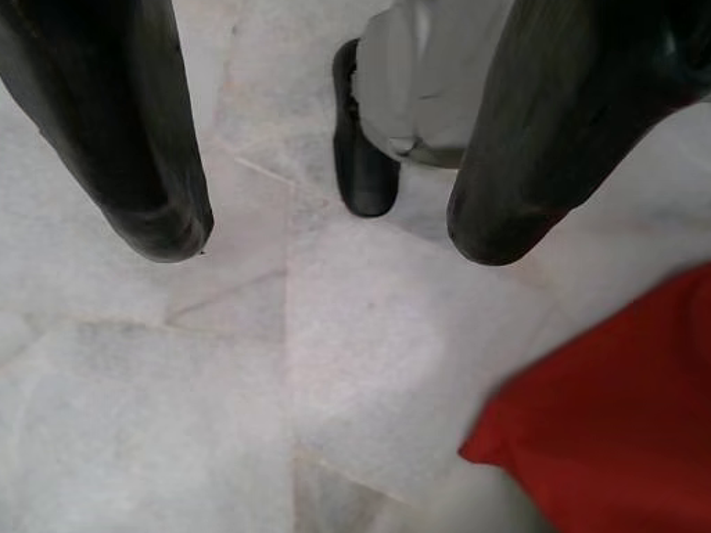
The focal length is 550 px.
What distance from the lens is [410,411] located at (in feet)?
2.094

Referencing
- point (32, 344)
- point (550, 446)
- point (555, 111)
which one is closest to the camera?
point (555, 111)

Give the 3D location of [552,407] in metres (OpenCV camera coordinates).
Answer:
(0.203, 0.147, 0.566)

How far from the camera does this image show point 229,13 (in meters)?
0.599

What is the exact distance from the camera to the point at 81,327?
0.600 metres

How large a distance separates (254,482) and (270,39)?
50.8 cm

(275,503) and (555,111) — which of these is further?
(275,503)

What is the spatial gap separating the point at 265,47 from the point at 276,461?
474mm

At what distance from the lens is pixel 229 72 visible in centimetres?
60.2

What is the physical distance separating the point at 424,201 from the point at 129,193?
576mm

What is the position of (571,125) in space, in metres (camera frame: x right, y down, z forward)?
(0.026, -0.017, 0.066)

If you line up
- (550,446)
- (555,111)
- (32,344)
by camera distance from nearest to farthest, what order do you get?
1. (555,111)
2. (550,446)
3. (32,344)

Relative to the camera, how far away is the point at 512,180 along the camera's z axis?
0.081 meters

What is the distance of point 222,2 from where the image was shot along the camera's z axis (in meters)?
0.598

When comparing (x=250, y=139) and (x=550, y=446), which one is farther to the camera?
(x=250, y=139)

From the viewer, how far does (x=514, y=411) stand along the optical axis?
1.946ft

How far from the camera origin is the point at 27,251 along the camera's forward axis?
592 millimetres

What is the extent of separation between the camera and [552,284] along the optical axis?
0.648m

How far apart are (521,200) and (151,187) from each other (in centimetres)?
5.2

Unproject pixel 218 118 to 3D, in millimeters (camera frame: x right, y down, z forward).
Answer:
(-154, -165, 603)

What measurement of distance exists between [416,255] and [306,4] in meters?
0.308

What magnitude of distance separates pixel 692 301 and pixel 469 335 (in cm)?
23.9
